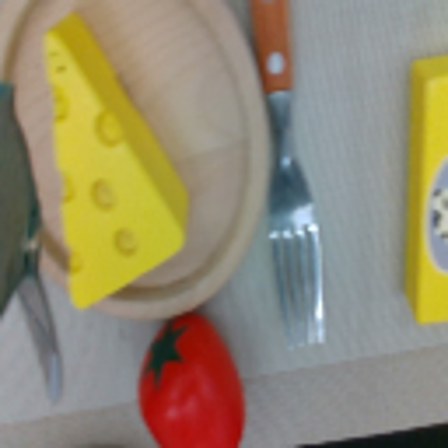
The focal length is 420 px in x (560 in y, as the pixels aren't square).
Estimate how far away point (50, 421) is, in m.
0.258
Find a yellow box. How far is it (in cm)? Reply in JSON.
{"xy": [428, 260], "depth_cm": 21.8}
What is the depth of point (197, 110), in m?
0.200
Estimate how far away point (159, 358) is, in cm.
21.8
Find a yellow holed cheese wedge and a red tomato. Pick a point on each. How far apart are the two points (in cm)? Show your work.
Yellow holed cheese wedge: pixel (124, 208), depth ~ 18.2 cm
Red tomato: pixel (190, 386), depth ~ 21.1 cm
Difference across the image ~ 7.0 cm
Depth difference = 21.1 - 18.2 = 2.9 cm
Straight-line distance = sqrt(difference across the image**2 + depth difference**2) = sqrt(7.0**2 + 2.9**2) = 7.6 cm
